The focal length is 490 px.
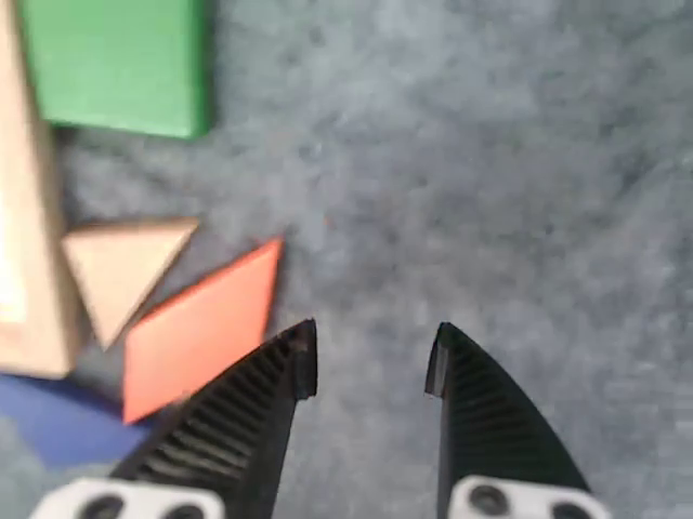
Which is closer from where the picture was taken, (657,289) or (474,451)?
(474,451)

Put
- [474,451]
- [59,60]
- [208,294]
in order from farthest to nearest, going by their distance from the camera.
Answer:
[208,294]
[59,60]
[474,451]

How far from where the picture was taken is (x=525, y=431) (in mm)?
88

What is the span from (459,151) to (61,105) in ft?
0.302

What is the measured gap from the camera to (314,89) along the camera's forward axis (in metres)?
0.114

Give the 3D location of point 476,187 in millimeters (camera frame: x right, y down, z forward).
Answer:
(34, -17, 123)

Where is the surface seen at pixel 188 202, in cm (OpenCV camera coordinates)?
(-4.0, -1.3, 12.9)

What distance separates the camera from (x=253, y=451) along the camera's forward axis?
0.276 feet

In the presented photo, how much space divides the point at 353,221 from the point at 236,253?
0.033 metres

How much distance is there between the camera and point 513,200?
0.124m

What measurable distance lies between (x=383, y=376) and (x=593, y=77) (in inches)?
3.82

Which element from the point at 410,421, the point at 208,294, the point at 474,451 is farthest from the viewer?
the point at 410,421

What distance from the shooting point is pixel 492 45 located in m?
0.108

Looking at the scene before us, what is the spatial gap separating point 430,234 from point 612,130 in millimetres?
48

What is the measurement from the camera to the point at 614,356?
143 mm

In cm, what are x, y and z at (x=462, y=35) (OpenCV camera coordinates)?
(2.6, -4.8, 10.8)

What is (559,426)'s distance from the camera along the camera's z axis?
0.509ft

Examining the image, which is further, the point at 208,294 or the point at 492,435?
the point at 208,294

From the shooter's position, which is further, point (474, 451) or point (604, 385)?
point (604, 385)

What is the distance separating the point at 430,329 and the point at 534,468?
63mm

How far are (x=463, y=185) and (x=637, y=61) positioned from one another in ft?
0.148

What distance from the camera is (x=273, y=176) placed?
0.124m

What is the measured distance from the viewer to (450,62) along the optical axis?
0.362ft
